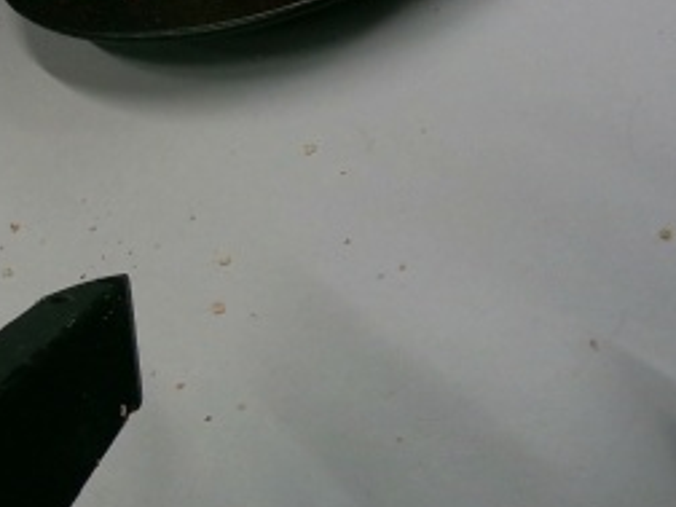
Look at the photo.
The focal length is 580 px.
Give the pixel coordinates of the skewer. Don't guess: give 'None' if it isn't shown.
None
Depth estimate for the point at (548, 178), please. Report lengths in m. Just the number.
0.14
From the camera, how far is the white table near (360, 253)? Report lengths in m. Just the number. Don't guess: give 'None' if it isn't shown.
0.14
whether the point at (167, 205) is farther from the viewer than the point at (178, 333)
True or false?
true
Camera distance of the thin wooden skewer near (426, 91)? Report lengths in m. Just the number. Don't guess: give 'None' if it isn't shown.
None
